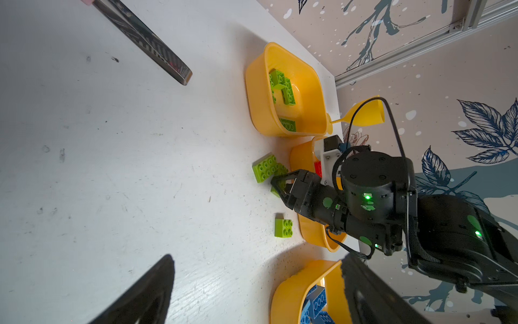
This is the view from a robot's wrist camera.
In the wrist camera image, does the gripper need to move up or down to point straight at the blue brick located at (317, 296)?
down
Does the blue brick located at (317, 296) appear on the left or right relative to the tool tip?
right
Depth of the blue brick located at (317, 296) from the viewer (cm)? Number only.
38.9
